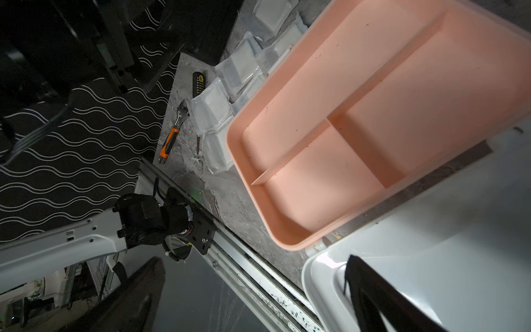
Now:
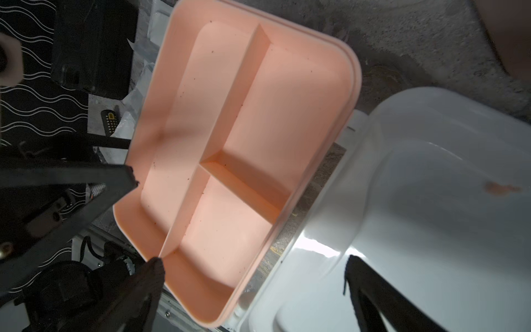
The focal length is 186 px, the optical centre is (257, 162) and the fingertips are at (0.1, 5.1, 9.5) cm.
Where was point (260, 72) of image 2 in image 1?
[414, 55]
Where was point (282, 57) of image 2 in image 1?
[445, 47]
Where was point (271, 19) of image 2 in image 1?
[468, 6]
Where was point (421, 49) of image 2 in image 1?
out of view
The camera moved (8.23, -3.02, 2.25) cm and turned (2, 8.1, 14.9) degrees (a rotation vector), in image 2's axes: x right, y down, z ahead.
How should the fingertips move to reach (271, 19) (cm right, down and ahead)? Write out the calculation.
Match in image 1: (468, 6)
Lens distortion: small
Corrected for the turn = (468, 6) rotated by (-2, -8.1, -14.9) degrees = (374, -5)
Parallax in x = 374 - 271 = 103 px
Pixels from centre = 374 - 257 = 117 px
Depth = (focal length × move right - pixels from centre × move ahead) / parallax = (186 × 8.23 - 117 × 2.25) / 103 = (1530.78 - 263.25) / 103 = 1267.53 / 103 = 12.3 cm
Right of the camera ≈ 1.0 cm
Down from the camera ≈ -8.8 cm
From the fingertips = (right, down, depth) - fingertips = (1.0, -8.8, 12.3) - (0.1, 5.1, 9.5) = (0.9, -13.9, 2.8) cm
Is that point where the fingertips would close? no
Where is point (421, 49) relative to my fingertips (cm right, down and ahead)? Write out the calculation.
Match in image 1: out of view, so can't triangulate
Depth by eye ≈ 19.0 cm
Right of the camera ≈ 16.9 cm
Down from the camera ≈ -10.8 cm
From the fingertips = (right, down, depth) - fingertips = (16.9, -10.8, 19.0) - (0.1, 5.1, 9.5) = (16.8, -15.9, 9.5) cm
Is that point where the fingertips would close? no
